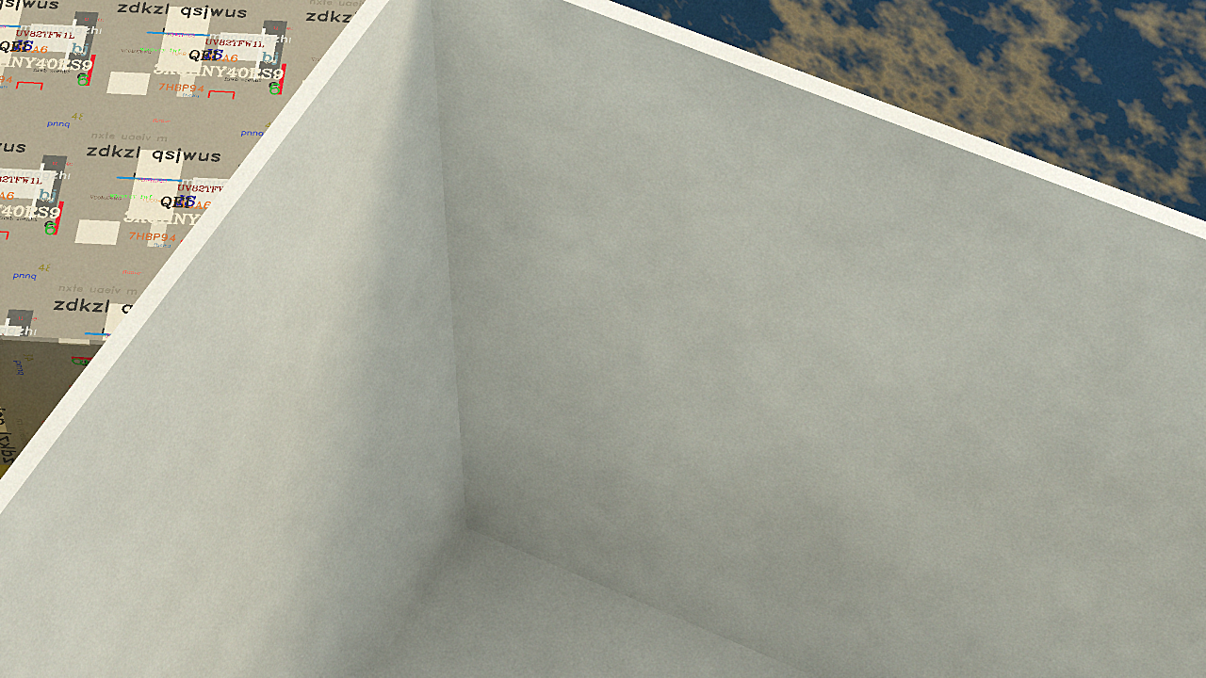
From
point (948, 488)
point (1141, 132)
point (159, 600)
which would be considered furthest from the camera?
point (1141, 132)

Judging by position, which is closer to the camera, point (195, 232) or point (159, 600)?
point (195, 232)

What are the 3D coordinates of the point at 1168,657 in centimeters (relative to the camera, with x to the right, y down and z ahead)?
(13.1, 7.4, 77.2)

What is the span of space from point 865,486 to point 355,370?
122 millimetres

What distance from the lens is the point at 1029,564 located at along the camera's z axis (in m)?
0.771

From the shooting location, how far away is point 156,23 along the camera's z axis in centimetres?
91.9

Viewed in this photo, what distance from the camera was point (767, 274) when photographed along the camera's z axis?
737mm

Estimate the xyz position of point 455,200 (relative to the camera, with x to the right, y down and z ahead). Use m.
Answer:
(-0.034, -0.032, 0.773)

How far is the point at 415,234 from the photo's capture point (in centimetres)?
76.7

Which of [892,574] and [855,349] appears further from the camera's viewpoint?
[892,574]

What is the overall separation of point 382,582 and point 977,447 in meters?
0.169

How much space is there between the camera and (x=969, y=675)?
0.818 m

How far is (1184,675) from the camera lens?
2.539ft

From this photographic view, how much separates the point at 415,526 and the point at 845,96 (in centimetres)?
21.0

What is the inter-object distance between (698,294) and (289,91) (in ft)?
0.628

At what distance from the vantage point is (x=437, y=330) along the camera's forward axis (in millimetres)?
804

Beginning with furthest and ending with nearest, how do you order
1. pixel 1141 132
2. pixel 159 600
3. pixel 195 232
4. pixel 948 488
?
pixel 1141 132 → pixel 948 488 → pixel 159 600 → pixel 195 232

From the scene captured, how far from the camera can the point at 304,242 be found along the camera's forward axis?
707 millimetres

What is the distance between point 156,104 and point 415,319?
14.9 centimetres

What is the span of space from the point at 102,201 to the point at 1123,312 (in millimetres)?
308

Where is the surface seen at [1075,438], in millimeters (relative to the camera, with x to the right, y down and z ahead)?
(103, 22, 727)

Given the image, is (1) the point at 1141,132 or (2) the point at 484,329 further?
(1) the point at 1141,132

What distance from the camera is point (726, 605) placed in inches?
33.36
